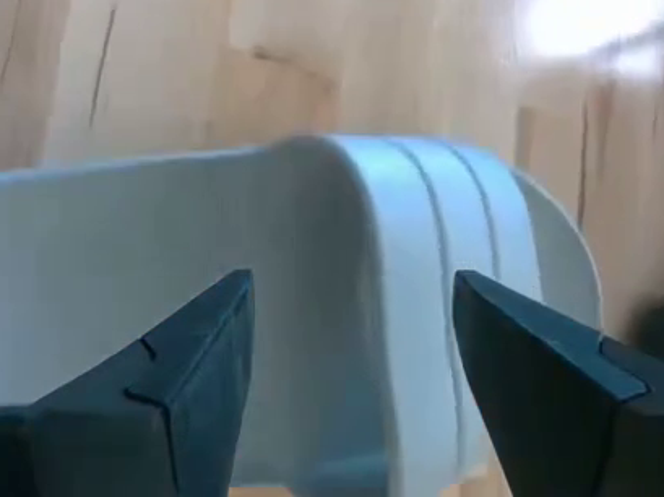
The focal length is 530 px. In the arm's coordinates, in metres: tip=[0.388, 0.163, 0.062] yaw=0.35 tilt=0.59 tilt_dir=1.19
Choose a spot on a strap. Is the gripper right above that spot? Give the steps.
Strap: pixel (424, 237)
Where the gripper would land: (302, 280)
Offset right in the image ≈ 0.022 m
Offset up in the image ≈ 0.011 m
Image right, in the arm's axes = (cos(yaw), sin(yaw)) = (cos(0.35), sin(0.35)) = (0.939, 0.343)
Image up, in the arm's axes = (-sin(yaw), cos(yaw)) = (-0.343, 0.939)
Move = offset right * image right + offset up * image up = 0.022 * (0.939, 0.343) + 0.011 * (-0.343, 0.939) = (0.017, 0.018) m
New position = tip + move = (0.388, 0.163) + (0.017, 0.018) = (0.405, 0.181) m
Distance to move = sqrt(0.017^2 + 0.018^2) = 0.025 m
Lined up (within 0.02 m)? 0.025 >= 0.02, so no
